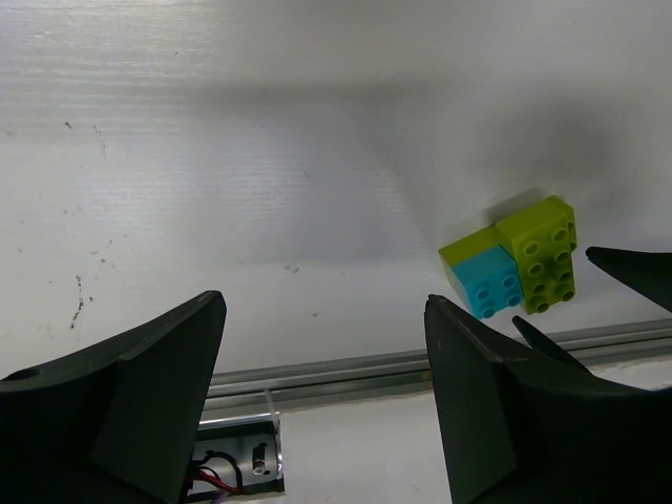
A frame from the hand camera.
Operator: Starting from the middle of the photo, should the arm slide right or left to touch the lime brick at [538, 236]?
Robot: right
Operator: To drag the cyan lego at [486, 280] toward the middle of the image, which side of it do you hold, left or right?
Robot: left
